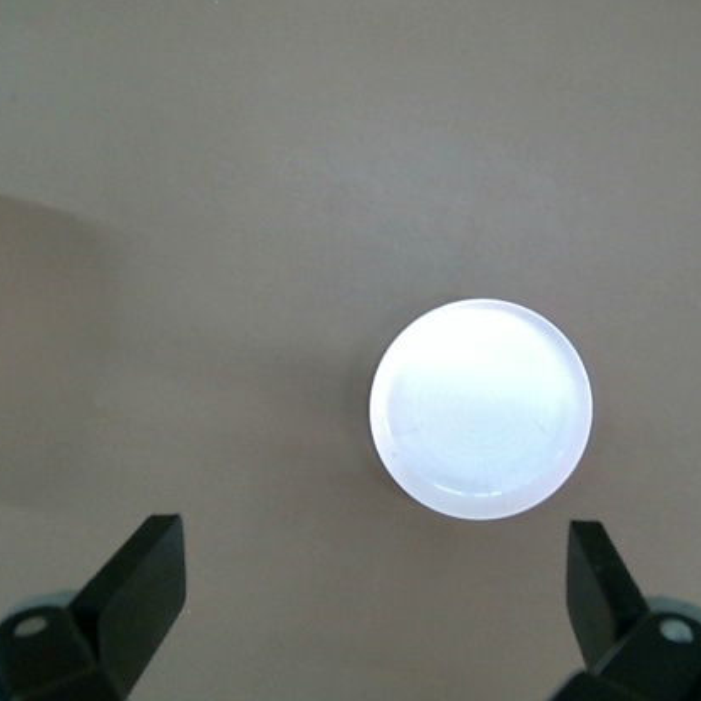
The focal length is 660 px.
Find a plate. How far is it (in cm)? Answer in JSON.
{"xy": [482, 401], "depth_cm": 55.1}
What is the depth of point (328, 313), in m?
0.555
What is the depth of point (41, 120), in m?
0.546
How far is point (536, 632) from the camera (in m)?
0.567
